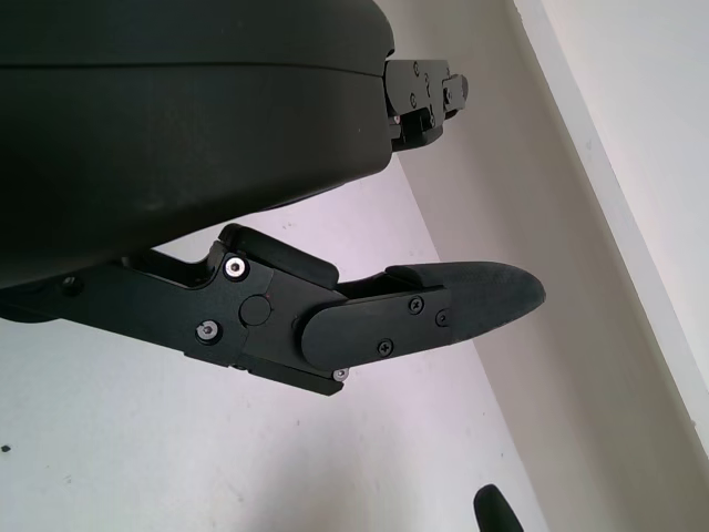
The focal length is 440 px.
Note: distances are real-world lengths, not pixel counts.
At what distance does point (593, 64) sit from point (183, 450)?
0.445m

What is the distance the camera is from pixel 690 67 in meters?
0.385

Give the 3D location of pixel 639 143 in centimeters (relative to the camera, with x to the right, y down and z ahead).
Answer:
(26.6, -11.0, 40.0)

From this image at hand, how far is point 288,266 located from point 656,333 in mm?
422

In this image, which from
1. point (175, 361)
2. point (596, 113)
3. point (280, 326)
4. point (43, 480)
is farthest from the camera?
point (596, 113)

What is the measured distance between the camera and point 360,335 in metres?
0.089

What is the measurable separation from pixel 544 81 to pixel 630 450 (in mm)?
382

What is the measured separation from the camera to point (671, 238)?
0.409 meters

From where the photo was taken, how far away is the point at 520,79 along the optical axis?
1.337 ft

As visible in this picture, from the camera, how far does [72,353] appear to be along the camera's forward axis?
0.146 m

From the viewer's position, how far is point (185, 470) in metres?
0.162

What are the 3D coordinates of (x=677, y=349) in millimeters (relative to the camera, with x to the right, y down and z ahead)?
(290, 79, 386)

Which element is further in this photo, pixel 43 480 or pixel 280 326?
pixel 43 480

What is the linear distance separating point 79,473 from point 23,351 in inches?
1.65

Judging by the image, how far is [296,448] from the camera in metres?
0.211

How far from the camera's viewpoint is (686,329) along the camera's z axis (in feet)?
1.306

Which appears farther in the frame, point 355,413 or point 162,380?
point 355,413

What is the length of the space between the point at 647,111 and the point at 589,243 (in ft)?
0.424

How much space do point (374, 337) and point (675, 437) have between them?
493 mm

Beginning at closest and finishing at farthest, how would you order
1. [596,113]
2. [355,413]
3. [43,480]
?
1. [43,480]
2. [355,413]
3. [596,113]

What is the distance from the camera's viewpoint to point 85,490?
13.5 centimetres

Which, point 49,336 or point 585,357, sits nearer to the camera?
point 49,336

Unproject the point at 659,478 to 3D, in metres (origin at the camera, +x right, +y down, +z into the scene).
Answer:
(0.318, 0.225, 0.448)
